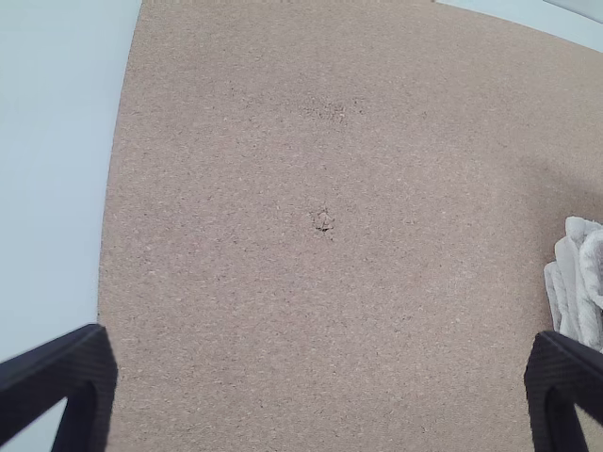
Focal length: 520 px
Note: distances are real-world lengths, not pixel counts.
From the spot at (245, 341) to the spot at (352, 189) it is 10.4 cm.
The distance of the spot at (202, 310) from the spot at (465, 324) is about 14.7 cm.
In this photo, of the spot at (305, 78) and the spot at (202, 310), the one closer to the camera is the spot at (202, 310).
